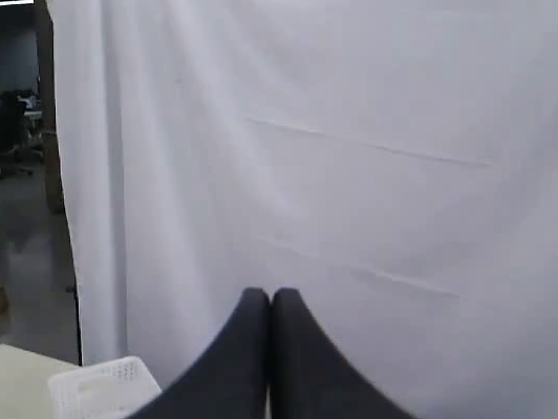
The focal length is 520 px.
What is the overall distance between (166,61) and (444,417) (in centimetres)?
90.9

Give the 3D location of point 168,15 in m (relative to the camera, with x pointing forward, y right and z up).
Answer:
(0.988, -0.214, 0.376)

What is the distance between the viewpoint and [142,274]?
3.854ft

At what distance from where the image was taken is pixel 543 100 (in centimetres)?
88.7

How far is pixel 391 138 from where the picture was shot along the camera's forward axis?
3.171 ft

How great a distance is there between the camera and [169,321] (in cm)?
117.5

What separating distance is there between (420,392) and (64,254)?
2.861m

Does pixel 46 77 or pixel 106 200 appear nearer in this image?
pixel 106 200

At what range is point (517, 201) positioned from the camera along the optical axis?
3.106ft

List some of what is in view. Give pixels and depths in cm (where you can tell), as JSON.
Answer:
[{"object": "white curtain", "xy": [342, 121], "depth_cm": 97.7}, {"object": "basket", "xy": [95, 395]}]

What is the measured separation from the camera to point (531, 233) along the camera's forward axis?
94.8cm

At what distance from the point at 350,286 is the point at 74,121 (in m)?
0.697

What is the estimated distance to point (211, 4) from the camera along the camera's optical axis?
3.196 feet

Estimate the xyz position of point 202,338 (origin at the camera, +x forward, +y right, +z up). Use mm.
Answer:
(1164, -171, -289)

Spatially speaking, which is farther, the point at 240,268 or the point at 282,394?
the point at 240,268

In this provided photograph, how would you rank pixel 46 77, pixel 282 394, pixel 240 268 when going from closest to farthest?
pixel 282 394, pixel 240 268, pixel 46 77

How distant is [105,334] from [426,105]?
0.898 meters

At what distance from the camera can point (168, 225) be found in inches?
43.94
